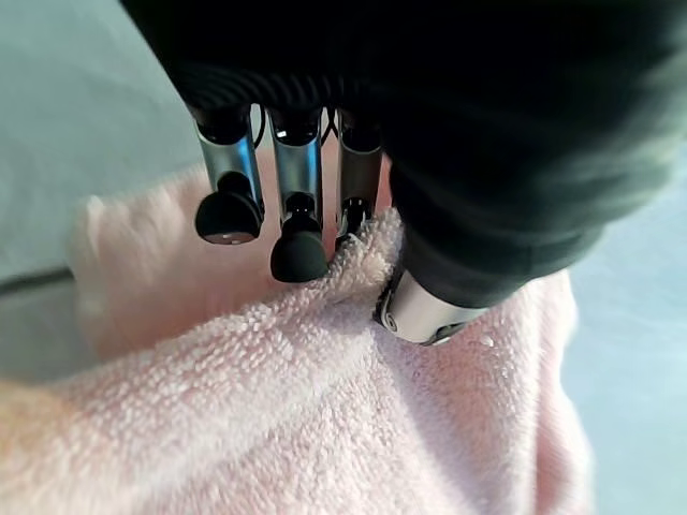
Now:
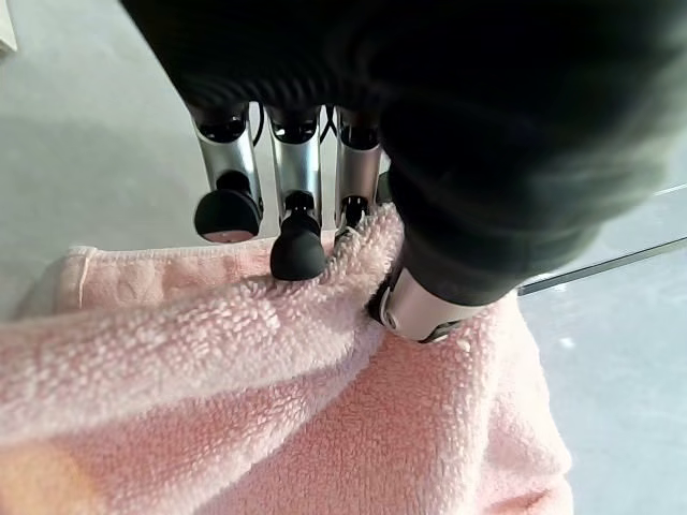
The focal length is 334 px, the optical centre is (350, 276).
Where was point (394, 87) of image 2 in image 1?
on the gripper
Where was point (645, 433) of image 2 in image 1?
[594, 336]
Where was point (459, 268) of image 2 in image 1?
on the gripper
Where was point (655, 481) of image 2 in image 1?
[596, 379]
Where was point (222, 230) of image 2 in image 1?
on the gripper
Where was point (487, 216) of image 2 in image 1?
on the gripper
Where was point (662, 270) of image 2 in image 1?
hidden
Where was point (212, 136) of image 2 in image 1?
on the gripper
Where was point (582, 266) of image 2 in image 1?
hidden
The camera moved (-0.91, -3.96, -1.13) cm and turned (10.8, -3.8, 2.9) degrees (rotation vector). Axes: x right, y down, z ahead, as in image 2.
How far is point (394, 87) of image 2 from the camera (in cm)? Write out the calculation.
In image 1: it moves with the camera, so can't triangulate
Depth by eye ~ 5.7 cm
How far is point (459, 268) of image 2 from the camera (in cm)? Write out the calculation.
In image 1: it moves with the camera, so can't triangulate
Depth by eye ~ 7.8 cm
